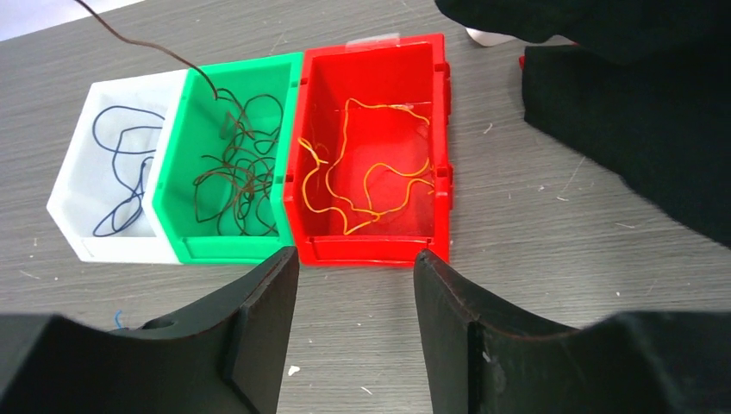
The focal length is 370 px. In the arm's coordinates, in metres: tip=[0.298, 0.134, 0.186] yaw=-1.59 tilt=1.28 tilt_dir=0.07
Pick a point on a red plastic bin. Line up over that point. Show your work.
Red plastic bin: pixel (389, 73)
Going straight down, the gripper lands at: (416, 313)
Gap right in the image ≈ -0.004 m
Gap up in the image ≈ 0.199 m
Image right, in the arm's axes = (cos(yaw), sin(yaw)) = (cos(-1.59), sin(-1.59)) = (-0.019, -1.000)
Image up, in the arm's axes = (-sin(yaw), cos(yaw)) = (1.000, -0.019)
Move = gap right * image right + gap up * image up = -0.004 * (-0.019, -1.000) + 0.199 * (1.000, -0.019) = (0.199, 0.000) m
Target = tip + move = (0.298, 0.134) + (0.199, 0.000) = (0.497, 0.134) m
Length of the move = sqrt(0.199^2 + 0.000^2) = 0.199 m
Lined up before moving (within 0.02 m)? 0.199 >= 0.02, so no
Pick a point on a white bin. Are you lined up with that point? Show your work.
White bin: pixel (90, 193)
Going straight down, the gripper lands at: (416, 313)
Gap right in the image ≈ -0.312 m
Gap up in the image ≈ 0.120 m
Image right, in the arm's axes = (cos(yaw), sin(yaw)) = (cos(-1.59), sin(-1.59)) = (-0.019, -1.000)
Image up, in the arm's axes = (-sin(yaw), cos(yaw)) = (1.000, -0.019)
Move = gap right * image right + gap up * image up = -0.312 * (-0.019, -1.000) + 0.120 * (1.000, -0.019) = (0.126, 0.310) m
Target = tip + move = (0.298, 0.134) + (0.126, 0.310) = (0.424, 0.444) m
Length of the move = sqrt(0.126^2 + 0.310^2) = 0.335 m
Lined up (within 0.02 m)? 0.335 >= 0.02, so no
